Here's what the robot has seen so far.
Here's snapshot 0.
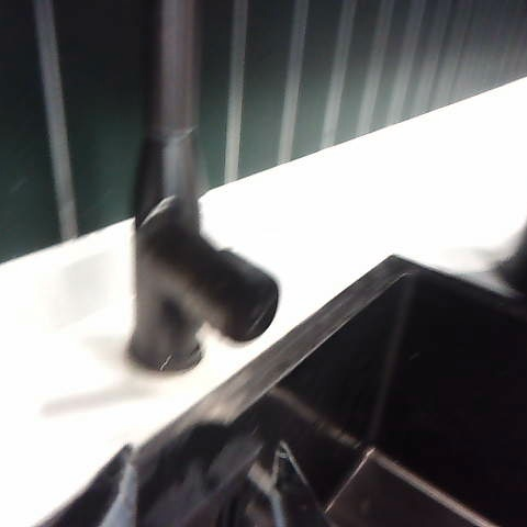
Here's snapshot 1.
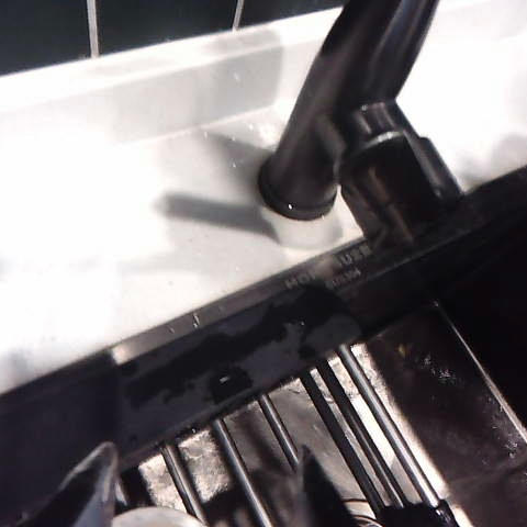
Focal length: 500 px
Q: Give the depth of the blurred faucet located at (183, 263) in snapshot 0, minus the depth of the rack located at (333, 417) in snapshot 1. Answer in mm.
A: -51 mm.
